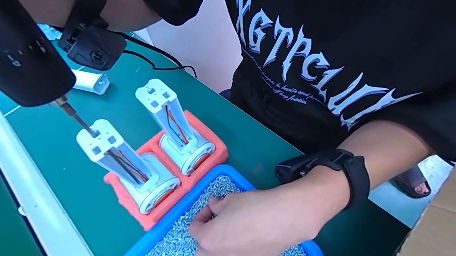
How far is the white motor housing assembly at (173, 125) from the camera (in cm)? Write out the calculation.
Endpoints: (142, 86), (200, 164)
Real size ≈ 10.9 cm
Size in pixels = √((200 - 142)² + (164 - 86)²) = 97 px
Focal length ≈ 200 px
Distance from the camera = focal length × real size / size in pixels = 200 × 10.9 / 97 = 22.5 cm
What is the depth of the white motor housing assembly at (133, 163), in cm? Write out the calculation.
Endpoints: (91, 125), (162, 198)
Real size ≈ 10.6 cm
Size in pixels = √((162 - 91)² + (198 - 125)²) = 102 px
Distance from the camera = focal length × real size / size in pixels = 200 × 10.6 / 102 = 20.8 cm
